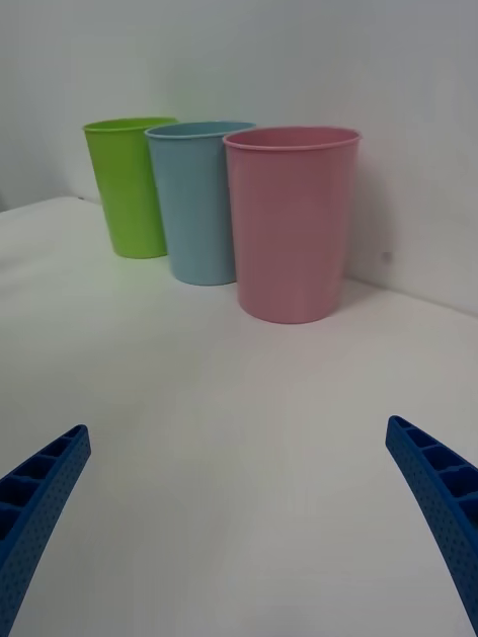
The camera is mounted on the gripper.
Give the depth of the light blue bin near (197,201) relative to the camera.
Approximately 0.554 m

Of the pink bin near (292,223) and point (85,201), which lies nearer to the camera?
The pink bin near (292,223)

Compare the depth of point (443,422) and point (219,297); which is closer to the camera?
Point (443,422)

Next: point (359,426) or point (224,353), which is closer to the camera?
Point (359,426)

